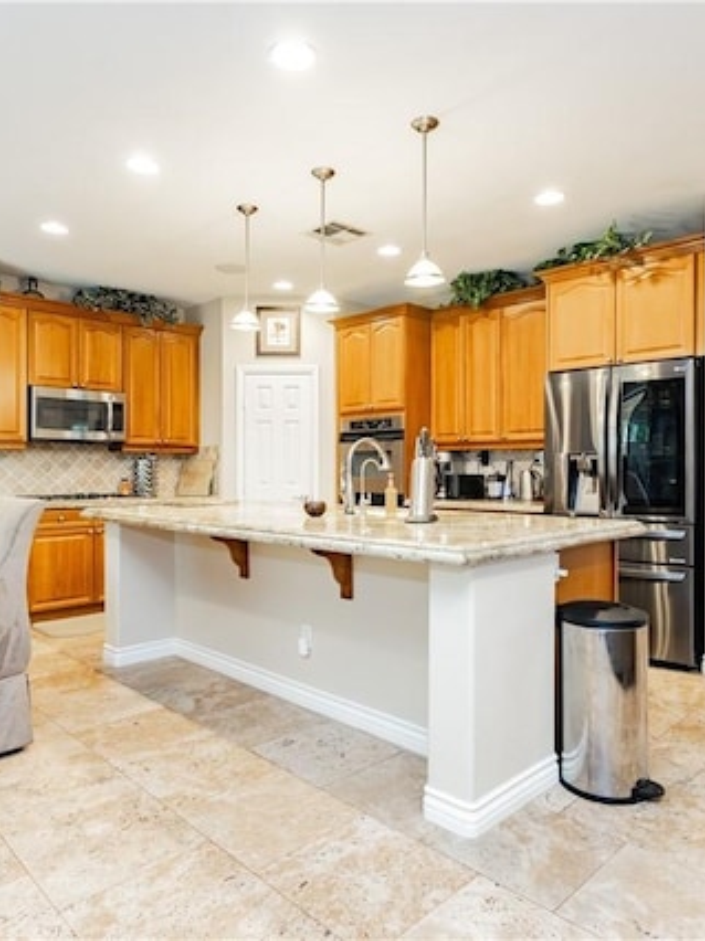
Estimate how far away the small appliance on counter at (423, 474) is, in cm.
265.2
